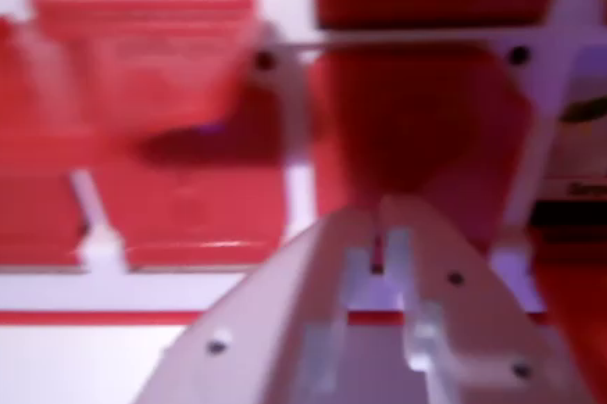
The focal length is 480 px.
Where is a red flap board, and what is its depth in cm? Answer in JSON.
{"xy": [428, 121], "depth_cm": 6.2}
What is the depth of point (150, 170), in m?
0.070
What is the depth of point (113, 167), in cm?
7.0
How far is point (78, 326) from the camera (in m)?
0.090
